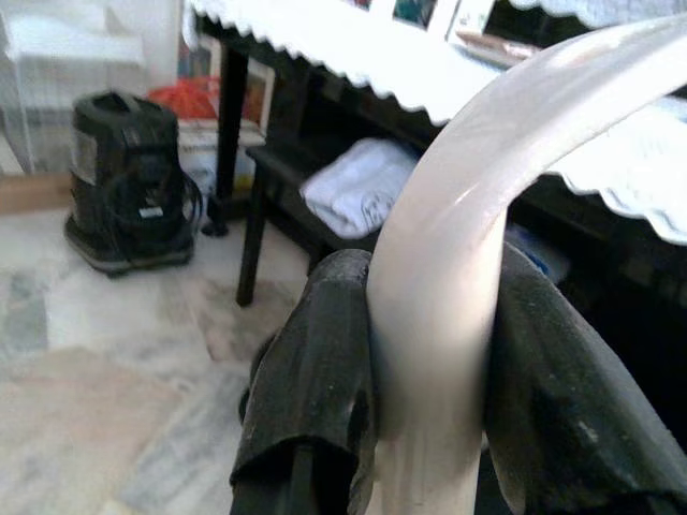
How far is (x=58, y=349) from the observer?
2.912 feet

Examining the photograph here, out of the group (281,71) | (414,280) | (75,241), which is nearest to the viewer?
(414,280)

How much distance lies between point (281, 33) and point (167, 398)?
765 mm

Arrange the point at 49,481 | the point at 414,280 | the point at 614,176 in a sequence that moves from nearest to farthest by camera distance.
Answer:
the point at 414,280 → the point at 614,176 → the point at 49,481

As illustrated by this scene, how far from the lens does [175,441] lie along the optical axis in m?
0.796

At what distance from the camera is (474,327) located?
0.064 m

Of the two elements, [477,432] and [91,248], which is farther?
[91,248]

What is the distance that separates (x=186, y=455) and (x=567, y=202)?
770 millimetres

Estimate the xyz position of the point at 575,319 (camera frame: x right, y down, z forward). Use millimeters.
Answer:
(34, 10, 61)

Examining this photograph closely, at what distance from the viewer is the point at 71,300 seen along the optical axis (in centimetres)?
99.1

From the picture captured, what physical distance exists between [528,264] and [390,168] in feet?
2.289

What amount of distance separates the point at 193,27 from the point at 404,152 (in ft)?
2.094

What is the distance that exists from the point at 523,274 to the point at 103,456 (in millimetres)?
896

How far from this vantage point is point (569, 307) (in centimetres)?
6.4

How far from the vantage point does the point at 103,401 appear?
2.712 ft

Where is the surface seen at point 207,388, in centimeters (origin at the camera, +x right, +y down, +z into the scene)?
(-28.9, 29.5, 89.6)

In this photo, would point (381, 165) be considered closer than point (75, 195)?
Yes

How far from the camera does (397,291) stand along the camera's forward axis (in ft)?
0.209

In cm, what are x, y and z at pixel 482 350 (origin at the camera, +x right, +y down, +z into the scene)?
(2.2, 1.6, 6.6)

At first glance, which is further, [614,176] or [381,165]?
[381,165]

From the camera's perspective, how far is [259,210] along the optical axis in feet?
3.172

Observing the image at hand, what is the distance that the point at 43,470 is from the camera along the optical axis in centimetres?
71.2

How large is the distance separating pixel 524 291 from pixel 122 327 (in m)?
1.060
